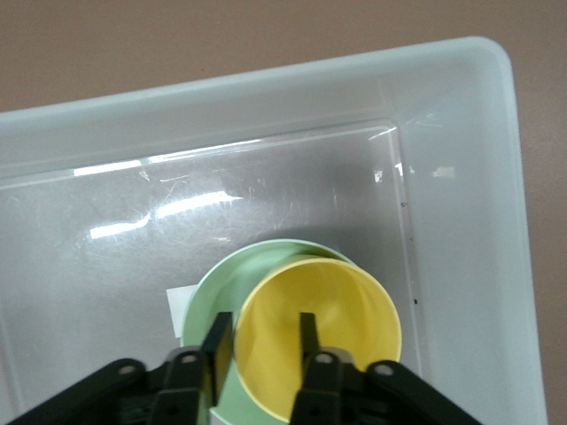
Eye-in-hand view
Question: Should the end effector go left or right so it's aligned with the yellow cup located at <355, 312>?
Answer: The yellow cup located at <355, 312>? right.

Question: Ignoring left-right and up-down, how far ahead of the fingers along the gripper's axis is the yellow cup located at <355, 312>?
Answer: 4.0 centimeters.

